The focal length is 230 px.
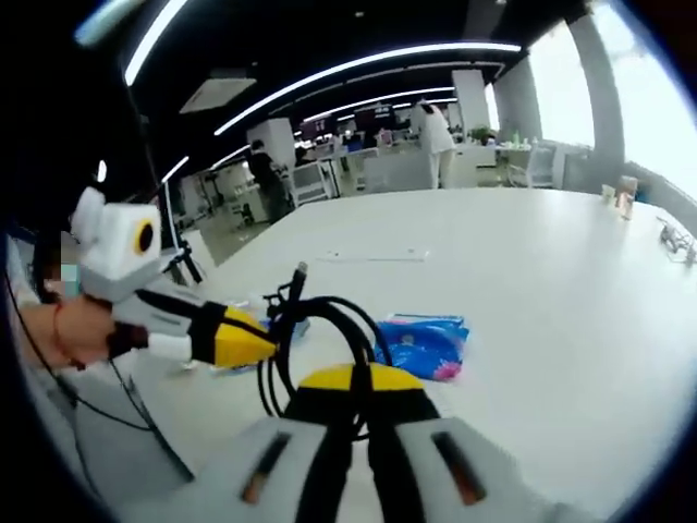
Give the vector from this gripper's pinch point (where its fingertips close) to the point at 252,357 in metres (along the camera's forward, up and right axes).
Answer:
(0.014, -0.012, -0.088)

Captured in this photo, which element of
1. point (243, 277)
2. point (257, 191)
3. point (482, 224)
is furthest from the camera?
point (257, 191)

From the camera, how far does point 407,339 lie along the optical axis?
1.006ft

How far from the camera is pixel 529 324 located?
0.27 m

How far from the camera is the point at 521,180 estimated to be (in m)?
1.95

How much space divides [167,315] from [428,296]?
38.2 centimetres

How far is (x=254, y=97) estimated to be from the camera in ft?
10.94

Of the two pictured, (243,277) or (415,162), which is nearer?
(243,277)

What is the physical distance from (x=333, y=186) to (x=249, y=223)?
2247mm

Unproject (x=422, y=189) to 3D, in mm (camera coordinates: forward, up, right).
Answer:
(1273, 451, 380)

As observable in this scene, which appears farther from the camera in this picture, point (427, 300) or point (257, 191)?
point (257, 191)

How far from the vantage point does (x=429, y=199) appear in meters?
0.84

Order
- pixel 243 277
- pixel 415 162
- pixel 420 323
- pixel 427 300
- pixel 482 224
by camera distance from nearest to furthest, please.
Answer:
1. pixel 420 323
2. pixel 427 300
3. pixel 482 224
4. pixel 243 277
5. pixel 415 162

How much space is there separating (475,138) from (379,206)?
2.92 metres

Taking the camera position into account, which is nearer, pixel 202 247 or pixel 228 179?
pixel 202 247

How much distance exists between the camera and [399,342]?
31.0cm

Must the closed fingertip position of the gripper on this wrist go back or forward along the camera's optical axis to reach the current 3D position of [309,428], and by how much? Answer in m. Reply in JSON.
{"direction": "back", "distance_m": 0.074}

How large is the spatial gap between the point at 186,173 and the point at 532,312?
636.9cm

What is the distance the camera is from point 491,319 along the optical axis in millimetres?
310

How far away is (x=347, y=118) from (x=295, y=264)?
222.70 inches

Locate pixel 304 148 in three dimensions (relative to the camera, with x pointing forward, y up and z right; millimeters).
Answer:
(2854, 1629, -755)

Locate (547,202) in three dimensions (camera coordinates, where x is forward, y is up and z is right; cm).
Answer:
(61.8, 23.6, 71.3)

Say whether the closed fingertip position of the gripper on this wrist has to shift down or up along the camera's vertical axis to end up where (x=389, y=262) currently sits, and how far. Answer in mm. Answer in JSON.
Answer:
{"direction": "up", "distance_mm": 62}

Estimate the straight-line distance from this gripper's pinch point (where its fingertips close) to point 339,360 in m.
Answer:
0.22

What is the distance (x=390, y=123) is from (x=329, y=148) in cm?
110.4

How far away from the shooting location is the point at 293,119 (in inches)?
205.10

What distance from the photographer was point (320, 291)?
1.602ft
